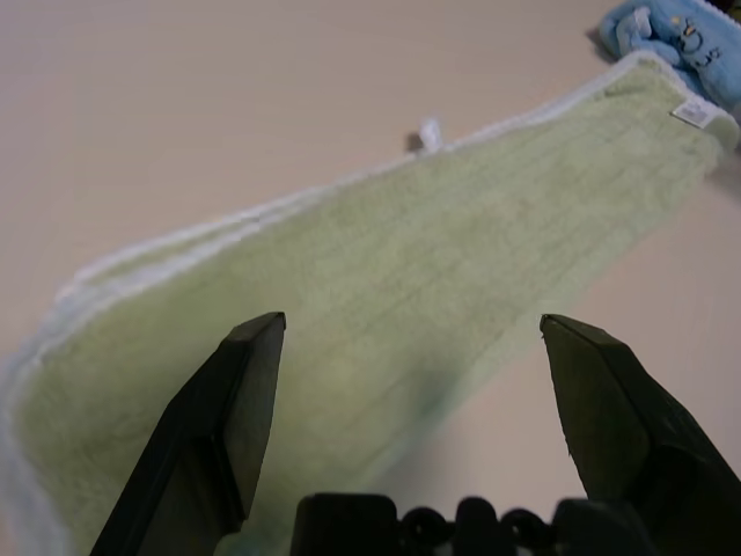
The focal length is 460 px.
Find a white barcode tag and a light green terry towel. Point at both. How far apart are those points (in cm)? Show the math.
White barcode tag: pixel (696, 112), depth ≈ 36.9 cm
Light green terry towel: pixel (412, 275), depth ≈ 20.1 cm
Difference across the image ≈ 28.2 cm
Depth difference = 36.9 − 20.1 = 16.8 cm
Total distance = √(difference across the image² + depth difference²) = √(28.2² + 16.8²) = 32.8 cm
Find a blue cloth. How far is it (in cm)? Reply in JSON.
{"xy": [690, 34], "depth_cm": 38.4}
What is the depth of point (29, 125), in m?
0.19
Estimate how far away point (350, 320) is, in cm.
18.1
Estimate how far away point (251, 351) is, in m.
0.10
